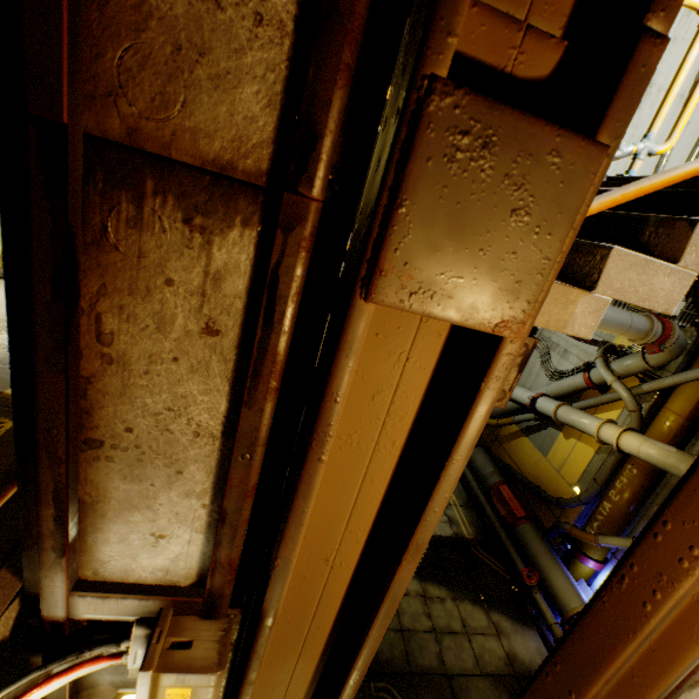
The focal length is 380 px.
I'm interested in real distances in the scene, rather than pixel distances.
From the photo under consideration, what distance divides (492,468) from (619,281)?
39.5 ft

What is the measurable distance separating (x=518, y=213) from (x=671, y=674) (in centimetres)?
261

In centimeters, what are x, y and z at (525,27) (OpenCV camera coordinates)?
(41, -75, 88)

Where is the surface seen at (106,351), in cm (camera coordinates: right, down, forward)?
(-63, 1, 98)

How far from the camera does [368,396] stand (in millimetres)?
1225

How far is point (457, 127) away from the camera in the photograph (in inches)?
30.7

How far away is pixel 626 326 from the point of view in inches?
280

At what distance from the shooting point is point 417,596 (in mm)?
8351

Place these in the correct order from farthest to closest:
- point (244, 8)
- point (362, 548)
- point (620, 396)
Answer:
point (620, 396) > point (362, 548) > point (244, 8)

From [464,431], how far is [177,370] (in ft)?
2.73

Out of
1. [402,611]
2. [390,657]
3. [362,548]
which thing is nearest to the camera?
[362,548]

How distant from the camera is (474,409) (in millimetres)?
1085

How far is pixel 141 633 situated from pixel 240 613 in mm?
338

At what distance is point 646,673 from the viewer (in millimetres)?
2008

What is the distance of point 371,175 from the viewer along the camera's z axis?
3.20 feet

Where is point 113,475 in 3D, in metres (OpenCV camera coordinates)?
(-0.70, 0.38, 1.13)

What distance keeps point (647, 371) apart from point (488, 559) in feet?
20.6

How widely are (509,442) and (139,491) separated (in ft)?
46.7

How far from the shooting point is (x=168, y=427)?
1.09 metres

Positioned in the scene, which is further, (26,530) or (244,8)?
(26,530)

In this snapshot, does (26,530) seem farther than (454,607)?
No

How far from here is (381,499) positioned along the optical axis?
1409 millimetres

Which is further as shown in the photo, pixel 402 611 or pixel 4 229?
pixel 402 611
